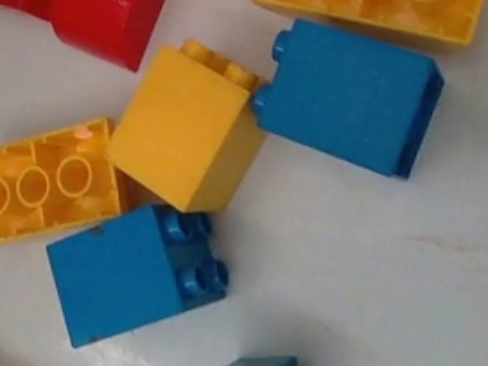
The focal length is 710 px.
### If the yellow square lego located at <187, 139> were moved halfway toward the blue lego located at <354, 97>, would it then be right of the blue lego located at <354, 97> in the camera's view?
no

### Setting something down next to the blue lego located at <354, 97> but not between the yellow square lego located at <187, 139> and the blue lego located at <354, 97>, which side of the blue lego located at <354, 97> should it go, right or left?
right

